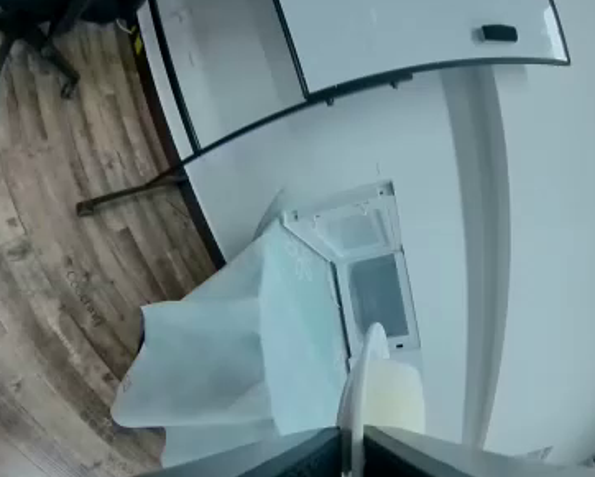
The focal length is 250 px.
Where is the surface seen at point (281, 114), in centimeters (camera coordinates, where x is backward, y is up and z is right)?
(-83.7, 41.3, -6.0)

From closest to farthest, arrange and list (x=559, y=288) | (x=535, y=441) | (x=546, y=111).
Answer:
1. (x=546, y=111)
2. (x=559, y=288)
3. (x=535, y=441)

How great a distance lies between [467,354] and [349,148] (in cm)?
133.1

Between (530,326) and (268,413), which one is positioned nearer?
(268,413)

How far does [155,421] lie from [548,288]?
5.081ft

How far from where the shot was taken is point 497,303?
99.6 centimetres

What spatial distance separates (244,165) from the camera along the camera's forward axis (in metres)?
1.217

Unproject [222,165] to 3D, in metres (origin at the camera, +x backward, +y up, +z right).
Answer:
(-1.247, 0.359, -0.362)

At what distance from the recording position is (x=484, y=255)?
99.9cm

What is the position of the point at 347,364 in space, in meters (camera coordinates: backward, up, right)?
(-0.752, -0.423, 0.161)

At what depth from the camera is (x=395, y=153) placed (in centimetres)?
101.3

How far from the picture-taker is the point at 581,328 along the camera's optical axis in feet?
2.475

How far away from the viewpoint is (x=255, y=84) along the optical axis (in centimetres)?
107.6

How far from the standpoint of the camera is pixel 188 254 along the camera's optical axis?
1.299 meters

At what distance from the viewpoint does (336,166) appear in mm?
1102

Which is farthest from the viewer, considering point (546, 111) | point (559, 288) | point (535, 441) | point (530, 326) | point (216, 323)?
point (535, 441)

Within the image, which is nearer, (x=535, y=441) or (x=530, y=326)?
(x=530, y=326)

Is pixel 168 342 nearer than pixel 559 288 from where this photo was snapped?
Yes

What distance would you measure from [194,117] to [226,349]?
1.166 metres

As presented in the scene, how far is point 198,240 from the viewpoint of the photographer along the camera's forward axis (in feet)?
4.571

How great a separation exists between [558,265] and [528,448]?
1892 millimetres

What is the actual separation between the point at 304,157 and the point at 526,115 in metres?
0.902

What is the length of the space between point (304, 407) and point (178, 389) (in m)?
0.260
